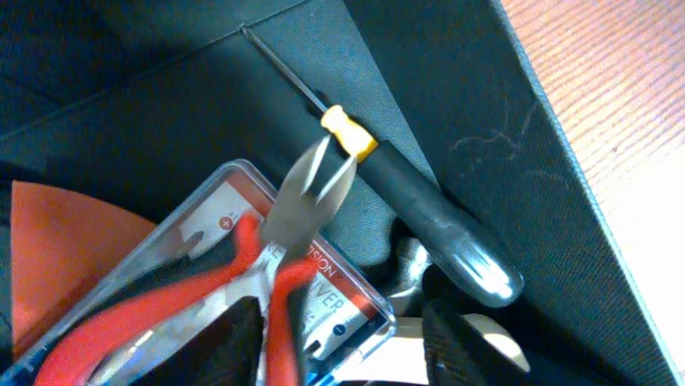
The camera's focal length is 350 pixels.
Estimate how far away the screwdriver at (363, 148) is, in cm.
13.7
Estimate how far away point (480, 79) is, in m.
0.097
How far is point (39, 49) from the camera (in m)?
0.101
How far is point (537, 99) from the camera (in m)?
0.082
